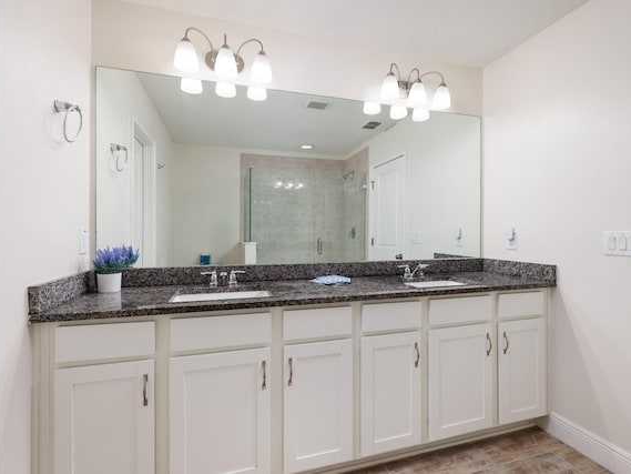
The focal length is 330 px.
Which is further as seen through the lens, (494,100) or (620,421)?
(494,100)

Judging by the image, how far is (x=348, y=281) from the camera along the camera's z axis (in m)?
1.91

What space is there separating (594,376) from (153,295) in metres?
2.26

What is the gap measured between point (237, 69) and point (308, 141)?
1.88 feet

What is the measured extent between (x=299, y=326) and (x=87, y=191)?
1268mm

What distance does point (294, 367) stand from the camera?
1491 millimetres

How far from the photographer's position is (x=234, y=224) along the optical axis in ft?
6.61

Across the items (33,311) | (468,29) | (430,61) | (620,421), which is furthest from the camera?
(430,61)

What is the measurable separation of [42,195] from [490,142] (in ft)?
8.42

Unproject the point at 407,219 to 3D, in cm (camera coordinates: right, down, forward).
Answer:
(65, -12, 233)

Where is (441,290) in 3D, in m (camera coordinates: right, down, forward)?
(0.65, 0.27, 1.69)

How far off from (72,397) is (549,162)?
2.56m

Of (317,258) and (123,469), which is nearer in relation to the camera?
(123,469)

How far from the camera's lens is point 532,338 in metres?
1.91

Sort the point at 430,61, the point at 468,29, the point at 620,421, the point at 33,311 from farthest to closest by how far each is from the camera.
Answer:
the point at 430,61 > the point at 468,29 > the point at 620,421 > the point at 33,311

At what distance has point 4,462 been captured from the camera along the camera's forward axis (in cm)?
110

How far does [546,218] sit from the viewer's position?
6.35 ft

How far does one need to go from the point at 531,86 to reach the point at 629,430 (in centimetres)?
191

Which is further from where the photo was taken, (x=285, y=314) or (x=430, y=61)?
(x=430, y=61)

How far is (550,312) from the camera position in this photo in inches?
76.5

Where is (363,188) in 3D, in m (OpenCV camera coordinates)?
(0.32, -0.33, 2.25)

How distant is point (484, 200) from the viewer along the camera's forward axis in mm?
2412

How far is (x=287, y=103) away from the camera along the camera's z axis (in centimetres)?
206
